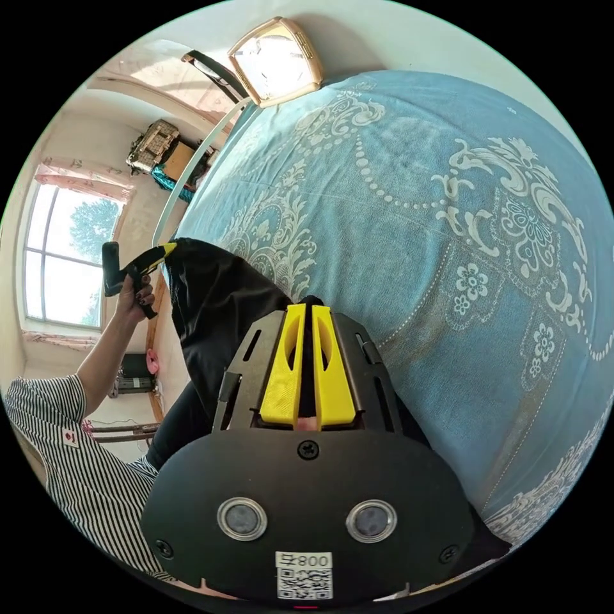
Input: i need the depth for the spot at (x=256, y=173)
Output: 407 mm
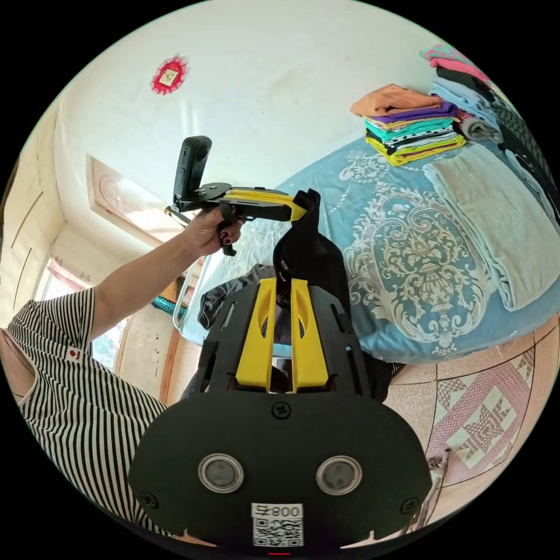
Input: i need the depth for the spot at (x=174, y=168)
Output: 1008 mm
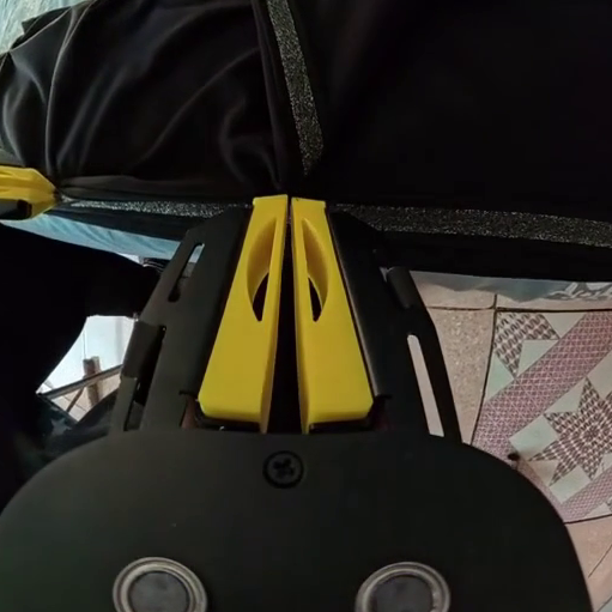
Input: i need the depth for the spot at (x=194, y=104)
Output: 234 mm
